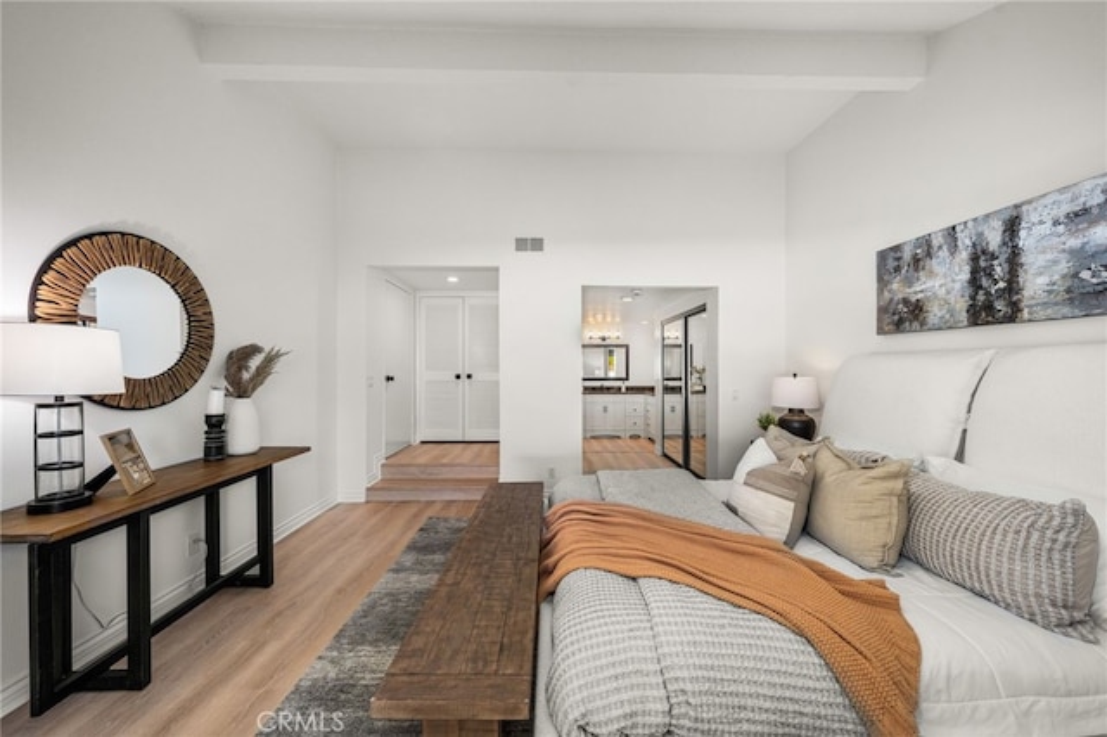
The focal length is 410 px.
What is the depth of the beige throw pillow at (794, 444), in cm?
206.5
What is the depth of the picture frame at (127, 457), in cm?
164.0
